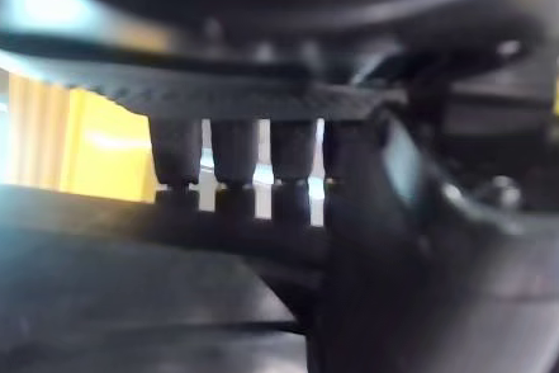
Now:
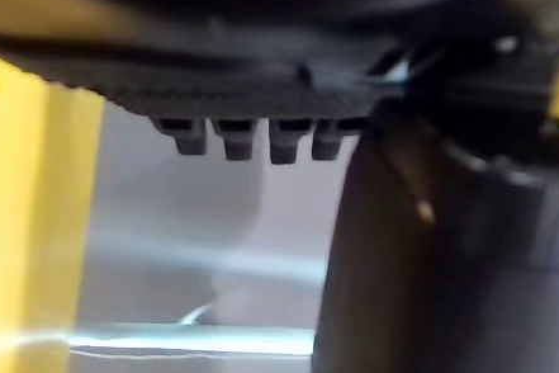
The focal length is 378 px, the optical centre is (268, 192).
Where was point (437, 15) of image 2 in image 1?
on the gripper
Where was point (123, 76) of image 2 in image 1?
on the gripper
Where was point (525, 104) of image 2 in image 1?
on the gripper
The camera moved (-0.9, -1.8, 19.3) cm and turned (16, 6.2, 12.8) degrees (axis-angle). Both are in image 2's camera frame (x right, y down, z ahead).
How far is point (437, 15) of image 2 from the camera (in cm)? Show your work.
Match in image 1: it moves with the camera, so can't triangulate
Estimated depth ≈ 4.6 cm
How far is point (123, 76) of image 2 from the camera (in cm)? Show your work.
Match in image 1: it moves with the camera, so can't triangulate
Estimated depth ≈ 5.7 cm
